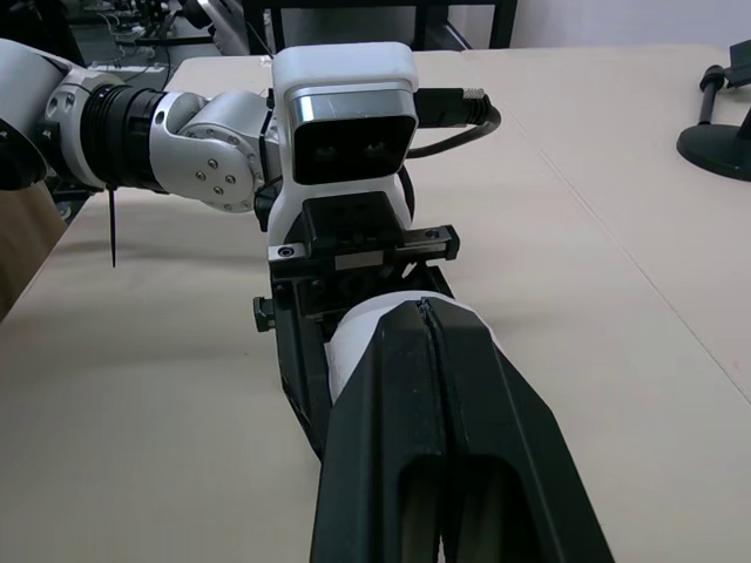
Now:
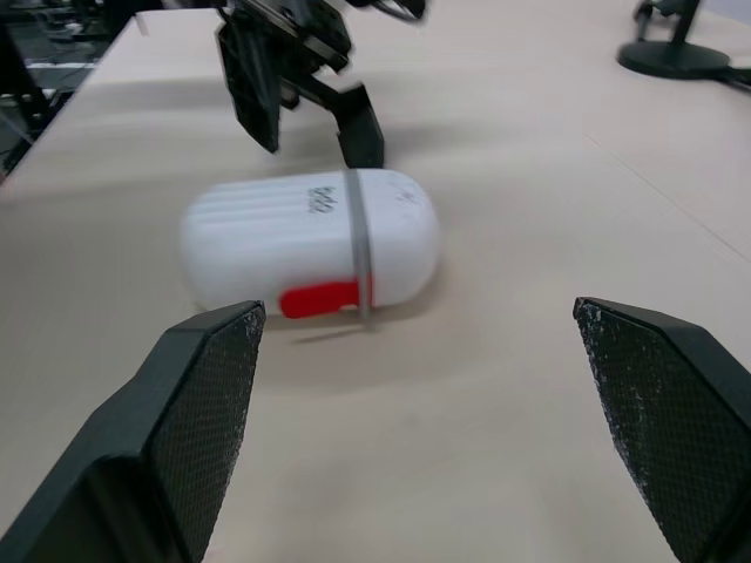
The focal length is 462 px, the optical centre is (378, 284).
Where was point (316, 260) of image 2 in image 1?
hidden
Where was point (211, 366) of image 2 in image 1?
on the gripper
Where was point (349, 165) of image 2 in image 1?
hidden
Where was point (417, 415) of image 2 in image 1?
out of view
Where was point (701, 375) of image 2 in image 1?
on the gripper
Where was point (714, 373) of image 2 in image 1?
on the gripper
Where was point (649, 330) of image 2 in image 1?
on the gripper
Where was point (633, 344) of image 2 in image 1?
on the gripper
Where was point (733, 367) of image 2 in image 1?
on the gripper
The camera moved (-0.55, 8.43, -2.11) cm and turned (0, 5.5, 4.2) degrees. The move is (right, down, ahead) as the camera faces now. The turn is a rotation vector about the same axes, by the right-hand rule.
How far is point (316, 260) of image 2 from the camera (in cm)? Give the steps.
Same point in image 1: hidden, so can't triangulate
Estimated depth ≈ 17.7 cm
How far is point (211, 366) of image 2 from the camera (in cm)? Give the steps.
Same point in image 1: it moves with the camera, so can't triangulate
Estimated depth ≈ 7.3 cm
